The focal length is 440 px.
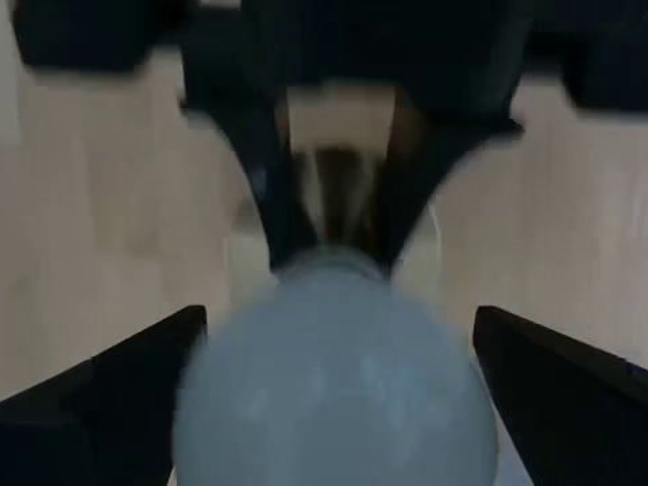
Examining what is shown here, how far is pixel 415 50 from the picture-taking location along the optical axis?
0.225ft

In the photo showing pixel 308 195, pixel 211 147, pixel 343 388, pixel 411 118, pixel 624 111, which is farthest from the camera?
pixel 211 147

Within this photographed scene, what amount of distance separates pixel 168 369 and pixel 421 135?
3.88 inches

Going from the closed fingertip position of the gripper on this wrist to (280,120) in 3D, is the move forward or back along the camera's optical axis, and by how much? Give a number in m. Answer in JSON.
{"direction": "forward", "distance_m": 0.024}

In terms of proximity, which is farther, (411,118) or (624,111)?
(411,118)

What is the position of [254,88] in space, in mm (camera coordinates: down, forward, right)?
(-45, 126, -20)

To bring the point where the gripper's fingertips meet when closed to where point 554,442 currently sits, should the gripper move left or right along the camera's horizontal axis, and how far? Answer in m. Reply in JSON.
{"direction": "right", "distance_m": 0.038}

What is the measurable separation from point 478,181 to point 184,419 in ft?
0.745

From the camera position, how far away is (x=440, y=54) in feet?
0.226

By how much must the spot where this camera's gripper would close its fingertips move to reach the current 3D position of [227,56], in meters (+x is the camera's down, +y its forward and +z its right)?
(-0.071, 0.010, -0.031)

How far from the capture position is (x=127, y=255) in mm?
270

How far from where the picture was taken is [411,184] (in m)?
0.146

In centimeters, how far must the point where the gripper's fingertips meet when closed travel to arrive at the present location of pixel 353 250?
4.1

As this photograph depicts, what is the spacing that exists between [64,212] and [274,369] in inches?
10.08

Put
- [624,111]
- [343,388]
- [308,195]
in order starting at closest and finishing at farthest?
[343,388] → [624,111] → [308,195]

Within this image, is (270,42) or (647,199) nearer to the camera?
(270,42)

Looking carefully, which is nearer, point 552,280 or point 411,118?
point 411,118

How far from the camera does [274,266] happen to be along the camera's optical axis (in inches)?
7.11

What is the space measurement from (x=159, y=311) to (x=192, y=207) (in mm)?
71

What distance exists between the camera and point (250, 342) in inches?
2.80

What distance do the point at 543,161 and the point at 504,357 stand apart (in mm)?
196

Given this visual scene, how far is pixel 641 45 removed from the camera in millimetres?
117

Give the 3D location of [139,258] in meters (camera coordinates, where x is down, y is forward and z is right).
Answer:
(0.010, 0.270, -0.116)

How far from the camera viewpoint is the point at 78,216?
0.267 meters

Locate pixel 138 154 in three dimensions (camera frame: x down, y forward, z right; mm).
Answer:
(-54, 260, -113)

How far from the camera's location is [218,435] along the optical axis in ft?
0.225

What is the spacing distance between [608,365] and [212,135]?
230mm
